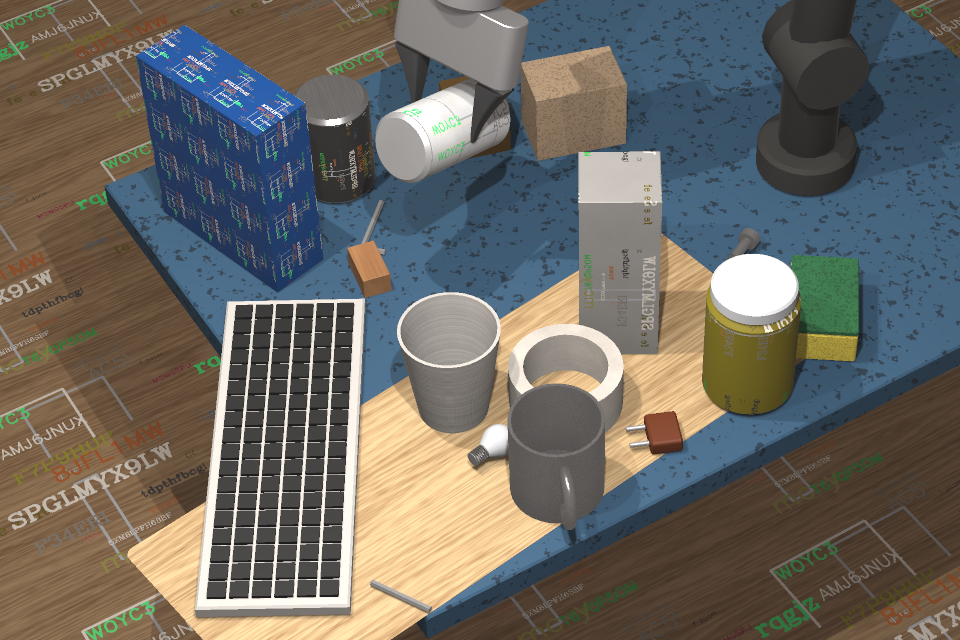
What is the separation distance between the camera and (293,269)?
2.245m

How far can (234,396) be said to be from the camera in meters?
2.133

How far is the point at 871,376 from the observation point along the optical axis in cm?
214.8

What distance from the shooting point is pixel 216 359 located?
3052mm

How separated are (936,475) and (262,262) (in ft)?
3.379

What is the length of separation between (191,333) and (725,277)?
3.900 ft

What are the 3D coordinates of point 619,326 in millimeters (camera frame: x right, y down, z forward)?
(127, 6, 2148)

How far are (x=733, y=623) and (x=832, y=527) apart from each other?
18.9cm

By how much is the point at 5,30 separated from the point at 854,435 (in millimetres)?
1437

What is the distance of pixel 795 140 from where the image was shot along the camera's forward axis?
228.8cm

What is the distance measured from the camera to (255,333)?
2.190 meters

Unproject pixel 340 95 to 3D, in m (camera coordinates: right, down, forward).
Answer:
(-0.134, -0.216, 2.271)

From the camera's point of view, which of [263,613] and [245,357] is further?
[245,357]

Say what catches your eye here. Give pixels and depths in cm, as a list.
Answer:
- jar (751, 334): 203.7 cm
- sponge (827, 307): 215.3 cm

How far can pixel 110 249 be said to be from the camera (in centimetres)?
319.8

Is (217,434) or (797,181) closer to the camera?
(217,434)

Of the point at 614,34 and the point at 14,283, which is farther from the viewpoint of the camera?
the point at 14,283

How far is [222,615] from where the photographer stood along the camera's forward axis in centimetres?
198.2
